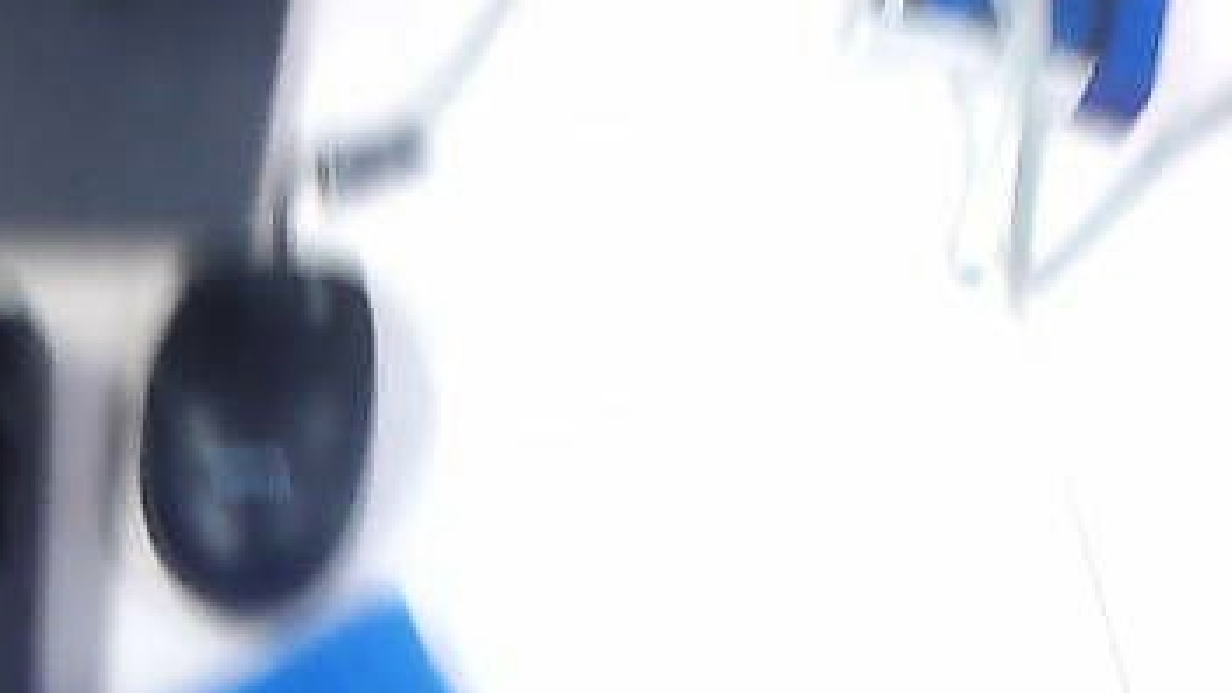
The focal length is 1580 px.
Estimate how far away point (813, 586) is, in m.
0.429
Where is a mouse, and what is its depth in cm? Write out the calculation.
Pixel: (260, 425)
Opposite edges: (243, 615), (272, 259)
Size in the image = sqrt((272 - 243)^2 + (615 - 259)^2) = 357 px
True size ≈ 9.8 cm
Distance from the camera = focal length * true size / size in the image = 1580 * 9.8 / 357 = 43.4 cm
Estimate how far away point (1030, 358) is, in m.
0.475
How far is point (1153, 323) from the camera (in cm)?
48.5
